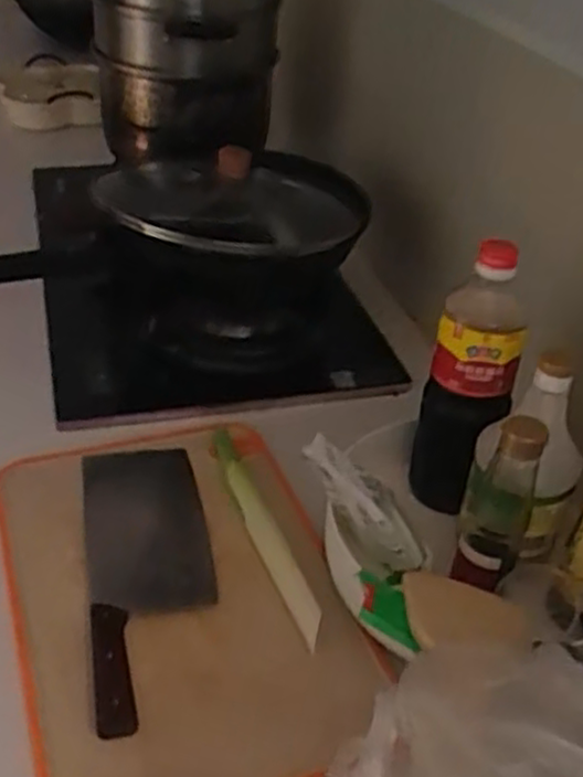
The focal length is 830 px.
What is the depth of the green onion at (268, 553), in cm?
80.3
